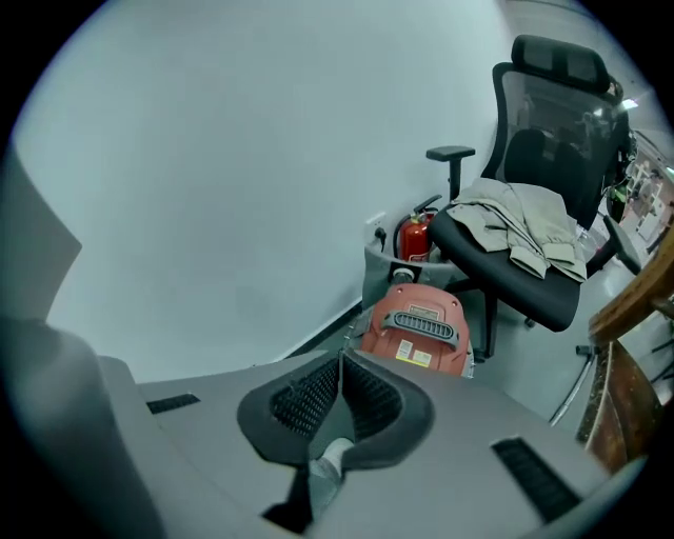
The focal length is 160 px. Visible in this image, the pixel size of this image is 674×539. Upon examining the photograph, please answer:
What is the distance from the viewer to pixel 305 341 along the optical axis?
2.372 ft

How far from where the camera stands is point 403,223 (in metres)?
0.56

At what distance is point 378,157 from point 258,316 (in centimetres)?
65.1

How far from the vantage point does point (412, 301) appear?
33.3 centimetres

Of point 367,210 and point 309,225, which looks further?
point 367,210

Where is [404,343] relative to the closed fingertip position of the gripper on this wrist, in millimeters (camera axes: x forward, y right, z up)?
(181, 136, -94)

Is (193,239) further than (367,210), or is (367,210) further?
(367,210)

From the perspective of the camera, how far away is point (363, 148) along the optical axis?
0.38 m

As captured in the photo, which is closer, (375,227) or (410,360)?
(410,360)

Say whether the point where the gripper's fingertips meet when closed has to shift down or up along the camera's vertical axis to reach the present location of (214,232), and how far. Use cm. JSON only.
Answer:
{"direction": "up", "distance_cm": 14.0}

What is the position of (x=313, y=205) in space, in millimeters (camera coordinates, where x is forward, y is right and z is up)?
(407, -72, 173)

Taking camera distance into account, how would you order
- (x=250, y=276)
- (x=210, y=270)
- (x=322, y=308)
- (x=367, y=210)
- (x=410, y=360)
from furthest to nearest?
(x=322, y=308) → (x=367, y=210) → (x=250, y=276) → (x=210, y=270) → (x=410, y=360)

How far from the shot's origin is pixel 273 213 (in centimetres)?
36.1

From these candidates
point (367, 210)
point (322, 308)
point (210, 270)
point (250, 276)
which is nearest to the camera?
point (210, 270)

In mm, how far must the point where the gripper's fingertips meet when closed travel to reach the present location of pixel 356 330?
318

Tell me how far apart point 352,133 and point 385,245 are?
0.42 m

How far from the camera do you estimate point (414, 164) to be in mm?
505

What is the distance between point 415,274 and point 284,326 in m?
0.53

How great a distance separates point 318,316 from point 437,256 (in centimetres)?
55.4

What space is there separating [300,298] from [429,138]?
0.80 meters

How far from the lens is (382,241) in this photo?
22.99 inches

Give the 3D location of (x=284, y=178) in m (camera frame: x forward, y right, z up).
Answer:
(0.328, -0.128, 0.213)

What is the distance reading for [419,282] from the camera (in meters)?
0.46

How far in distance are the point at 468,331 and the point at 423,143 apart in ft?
2.12

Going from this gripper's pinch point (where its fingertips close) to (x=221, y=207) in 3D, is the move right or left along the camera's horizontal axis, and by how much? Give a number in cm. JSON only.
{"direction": "left", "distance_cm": 25.1}

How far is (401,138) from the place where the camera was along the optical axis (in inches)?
16.39

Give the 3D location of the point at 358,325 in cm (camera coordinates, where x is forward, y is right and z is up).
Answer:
(40.5, 4.9, -14.7)
